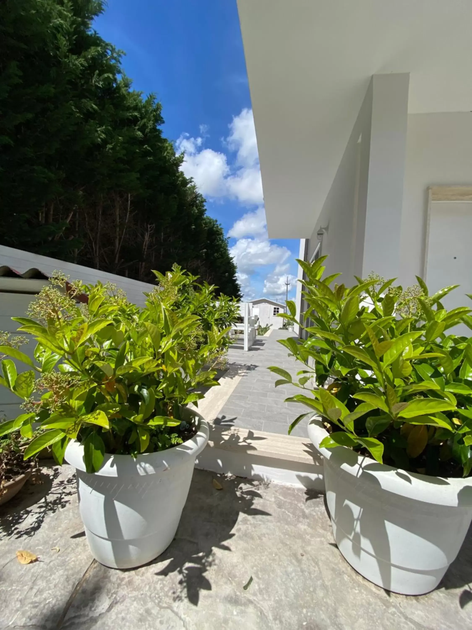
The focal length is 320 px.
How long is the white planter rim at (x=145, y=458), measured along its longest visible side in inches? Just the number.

15.4

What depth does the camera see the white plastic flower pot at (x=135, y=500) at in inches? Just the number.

36.3

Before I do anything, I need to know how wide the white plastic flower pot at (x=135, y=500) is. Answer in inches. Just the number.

15.9

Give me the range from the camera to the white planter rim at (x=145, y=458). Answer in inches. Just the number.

35.8

